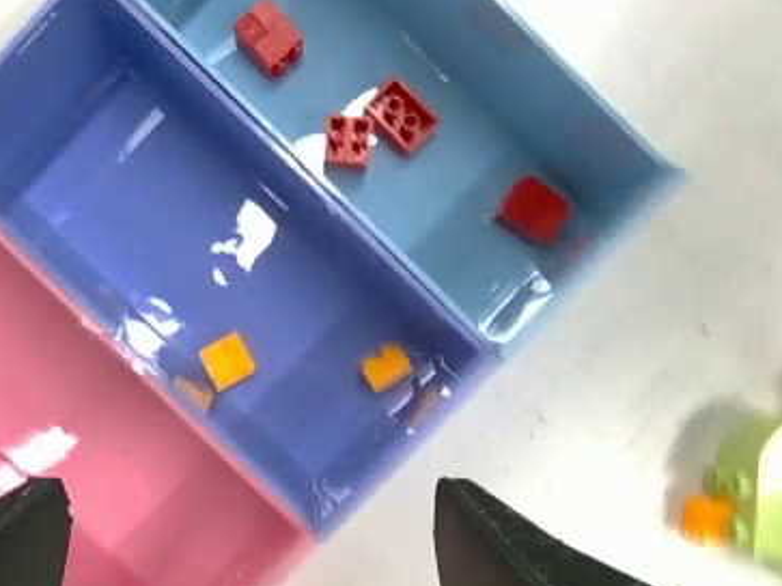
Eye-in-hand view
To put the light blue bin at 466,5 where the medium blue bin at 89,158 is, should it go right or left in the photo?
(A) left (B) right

A

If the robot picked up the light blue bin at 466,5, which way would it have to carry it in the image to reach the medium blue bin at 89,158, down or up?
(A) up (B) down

B

